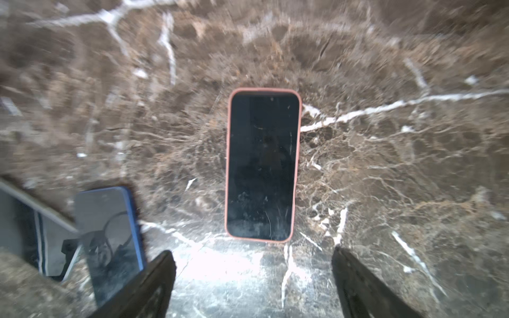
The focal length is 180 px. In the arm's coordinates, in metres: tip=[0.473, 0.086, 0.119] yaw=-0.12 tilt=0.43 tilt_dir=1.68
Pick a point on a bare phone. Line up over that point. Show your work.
Bare phone: at (264, 110)
Where the gripper would land: (261, 204)
Error right in the picture ≈ 0.003 m
Error up in the picture ≈ 0.091 m
Picture right, in the arm's axes = (cos(yaw), sin(yaw)) = (cos(-0.12), sin(-0.12)) = (0.993, -0.120)
Picture up, in the arm's axes = (-sin(yaw), cos(yaw)) = (0.120, 0.993)
Move = error right · picture right + error up · picture up = 0.003 · (0.993, -0.120) + 0.091 · (0.120, 0.993) = (0.014, 0.090) m
Goal = tip + move = (0.473, 0.086) + (0.014, 0.090) = (0.487, 0.176) m
Length of the move = √(0.014² + 0.090²) = 0.091 m
Lined up before the move (within 0.02 m)? 0.091 ≥ 0.02, so no
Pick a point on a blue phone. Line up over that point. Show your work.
Blue phone: at (106, 225)
Where the gripper would land: (261, 204)
Error right in the picture ≈ -0.178 m
Error up in the picture ≈ -0.028 m
Picture right, in the arm's axes = (cos(yaw), sin(yaw)) = (cos(-0.12), sin(-0.12)) = (0.993, -0.120)
Picture up, in the arm's axes = (-sin(yaw), cos(yaw)) = (0.120, 0.993)
Move = error right · picture right + error up · picture up = -0.178 · (0.993, -0.120) + (-0.028) · (0.120, 0.993) = (-0.180, -0.006) m
Goal = tip + move = (0.473, 0.086) + (-0.180, -0.006) = (0.293, 0.080) m
Length of the move = √((-0.180)² + (-0.006)²) = 0.180 m
Lined up before the move (within 0.02 m)? 0.180 ≥ 0.02, so no
